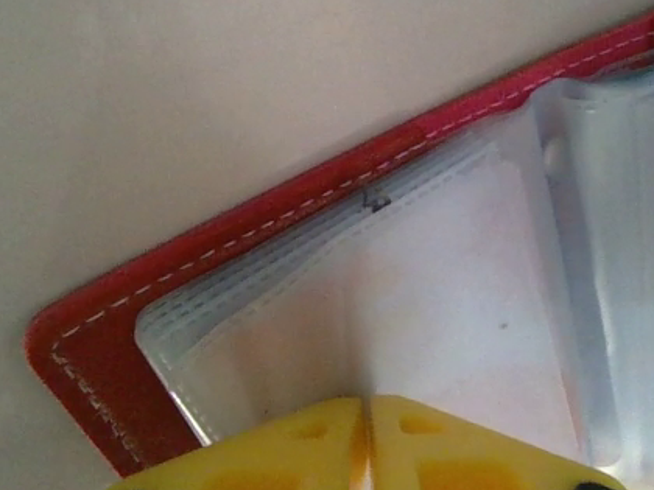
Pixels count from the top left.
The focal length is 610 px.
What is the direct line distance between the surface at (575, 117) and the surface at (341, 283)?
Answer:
The distance separating the surface at (575, 117) and the surface at (341, 283) is roughly 4.2cm.
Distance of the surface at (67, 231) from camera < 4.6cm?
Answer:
No.
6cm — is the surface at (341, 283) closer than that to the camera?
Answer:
No.
